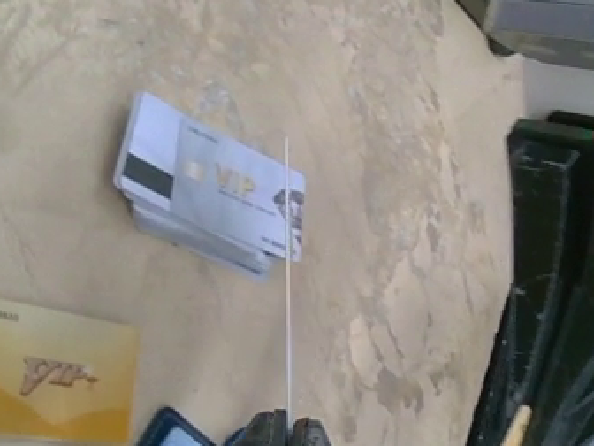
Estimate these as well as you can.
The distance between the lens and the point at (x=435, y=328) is 522 millimetres.
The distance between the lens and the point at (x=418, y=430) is 480 millimetres.
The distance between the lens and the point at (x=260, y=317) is 413 millimetres.
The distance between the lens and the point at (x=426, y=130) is 574 millimetres.
